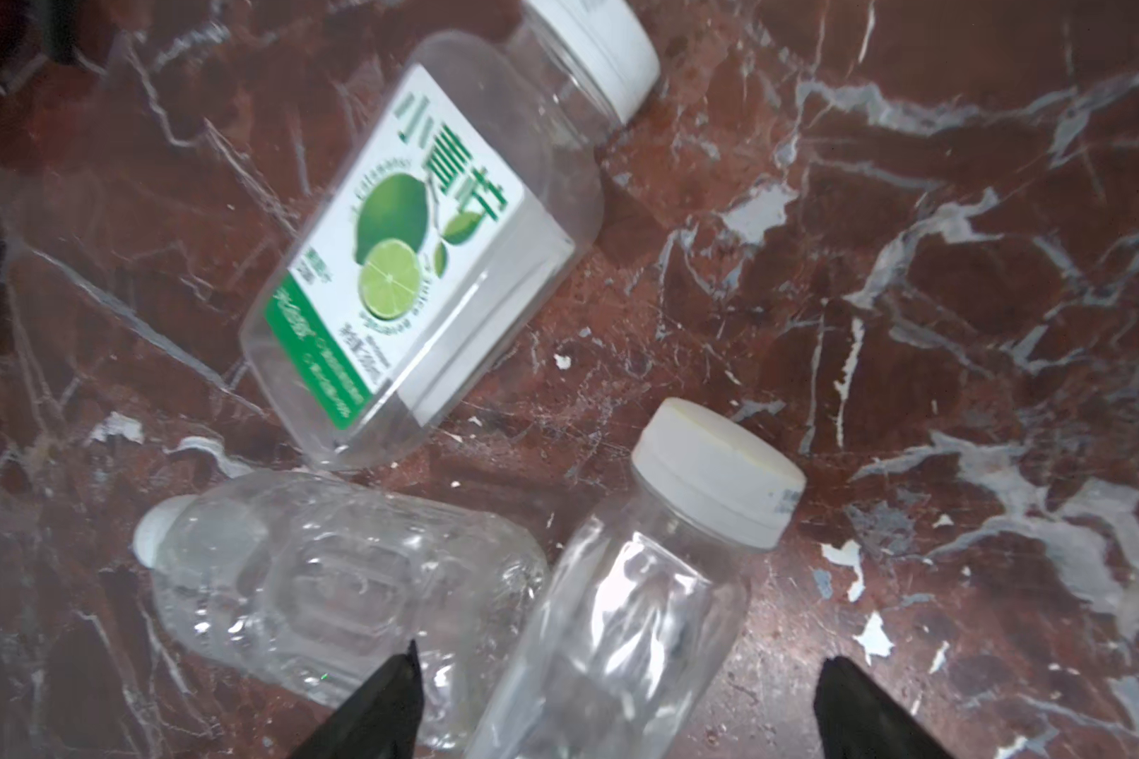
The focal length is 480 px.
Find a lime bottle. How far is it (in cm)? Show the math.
Pixel: (453, 226)
Edge pixels: (354, 154), (558, 284)
Size in the image = √((558 - 354)² + (284 - 154)²) = 242 px
Physical size ≈ 7.1 cm
Distance from the camera = focal length × physical size / size in the image = 480 × 7.1 / 242 = 14.1 cm
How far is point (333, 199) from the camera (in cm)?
15.0
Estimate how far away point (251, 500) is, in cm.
16.0
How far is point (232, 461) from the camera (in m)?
0.232
